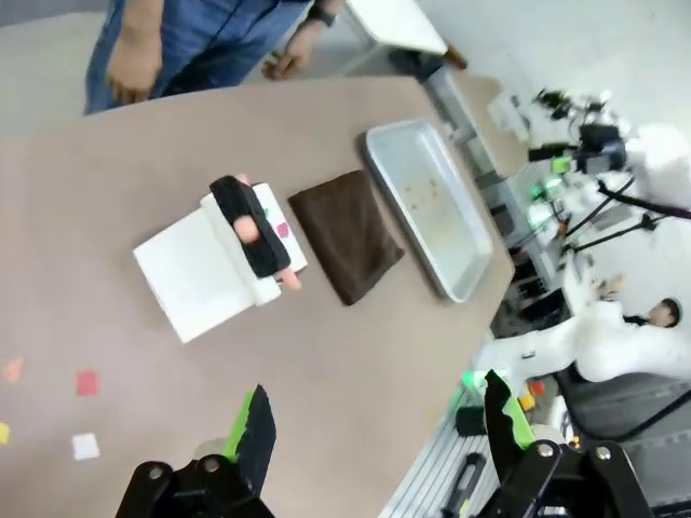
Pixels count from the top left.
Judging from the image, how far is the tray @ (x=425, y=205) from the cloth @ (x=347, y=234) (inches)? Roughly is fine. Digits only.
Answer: 11
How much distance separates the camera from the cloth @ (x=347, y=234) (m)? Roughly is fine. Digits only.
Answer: 0.56
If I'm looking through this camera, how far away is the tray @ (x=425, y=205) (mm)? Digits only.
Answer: 768
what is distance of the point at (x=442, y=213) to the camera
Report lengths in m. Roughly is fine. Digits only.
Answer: 0.81
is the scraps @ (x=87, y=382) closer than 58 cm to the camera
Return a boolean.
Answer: True
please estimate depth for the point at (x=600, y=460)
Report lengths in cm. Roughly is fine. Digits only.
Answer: 7
